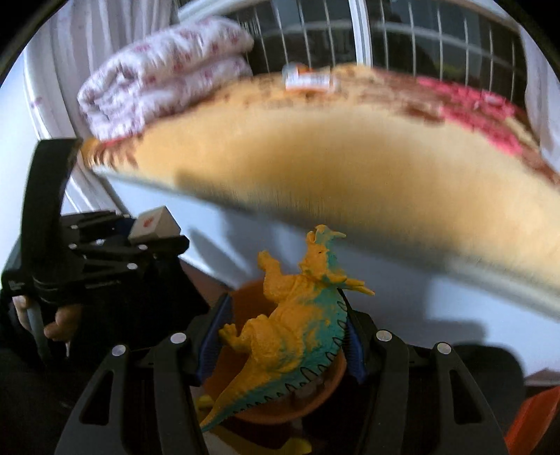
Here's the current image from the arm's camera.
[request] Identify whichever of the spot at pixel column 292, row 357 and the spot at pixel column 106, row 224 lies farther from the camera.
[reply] spot at pixel column 106, row 224
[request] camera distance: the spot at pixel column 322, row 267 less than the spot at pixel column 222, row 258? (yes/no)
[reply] yes
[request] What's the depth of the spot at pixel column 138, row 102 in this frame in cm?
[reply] 38
